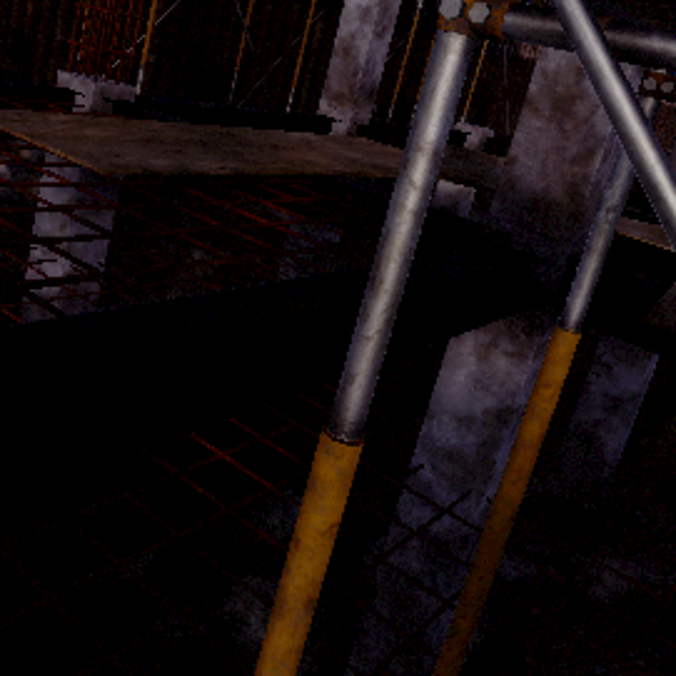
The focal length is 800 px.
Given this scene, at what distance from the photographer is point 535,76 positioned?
542cm

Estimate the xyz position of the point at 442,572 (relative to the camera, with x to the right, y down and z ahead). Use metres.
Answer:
(0.75, 1.73, 6.48)

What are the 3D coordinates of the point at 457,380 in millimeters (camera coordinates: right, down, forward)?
(850, 268, 6127)

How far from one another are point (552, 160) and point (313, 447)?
4.06 meters

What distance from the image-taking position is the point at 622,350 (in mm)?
10439

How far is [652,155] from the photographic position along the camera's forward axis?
125 cm

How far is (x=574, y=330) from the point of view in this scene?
2941 mm

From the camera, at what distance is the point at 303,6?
16.9m

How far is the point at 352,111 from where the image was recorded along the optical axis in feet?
39.0

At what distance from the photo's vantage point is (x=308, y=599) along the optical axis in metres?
1.83

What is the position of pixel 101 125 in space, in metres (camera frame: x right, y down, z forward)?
(-1.88, -1.69, 5.98)

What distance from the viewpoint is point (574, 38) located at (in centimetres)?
127

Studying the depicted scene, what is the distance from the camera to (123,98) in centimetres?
811
